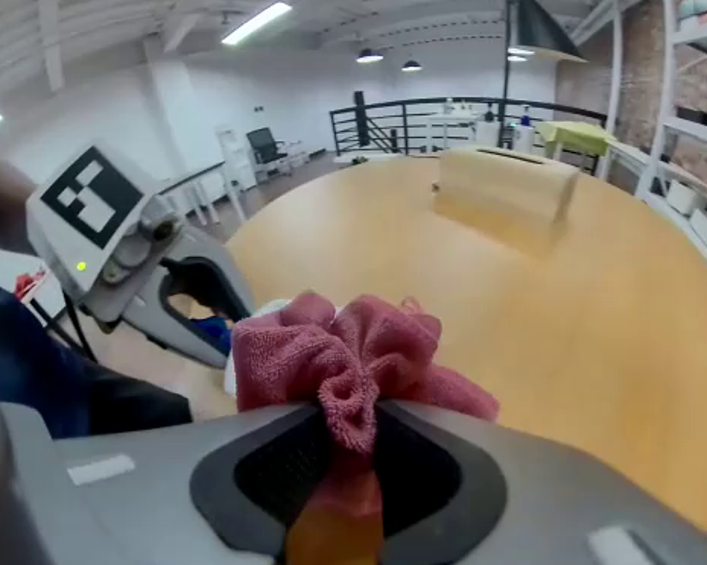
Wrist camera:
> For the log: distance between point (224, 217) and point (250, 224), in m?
about 2.74 m
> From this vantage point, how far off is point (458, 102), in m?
about 2.05 m
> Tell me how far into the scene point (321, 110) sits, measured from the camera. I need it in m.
about 4.12 m
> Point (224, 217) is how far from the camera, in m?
about 2.69 m
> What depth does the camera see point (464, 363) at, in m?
about 0.17 m
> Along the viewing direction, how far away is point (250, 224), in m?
about 0.47 m
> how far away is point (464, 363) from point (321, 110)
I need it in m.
about 5.43 m
